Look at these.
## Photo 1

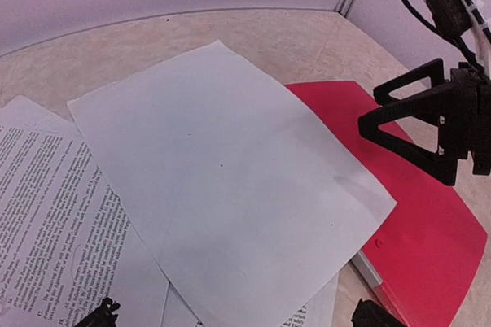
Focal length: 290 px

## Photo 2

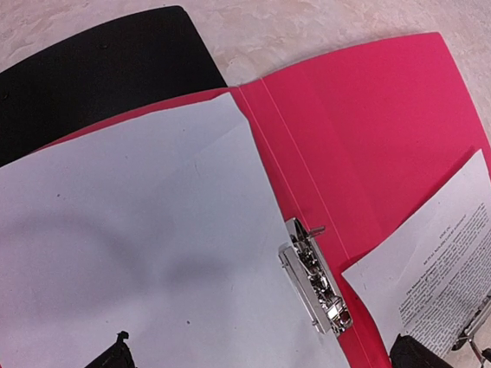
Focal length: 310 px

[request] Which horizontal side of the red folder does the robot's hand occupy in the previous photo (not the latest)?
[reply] left
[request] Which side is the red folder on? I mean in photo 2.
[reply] right
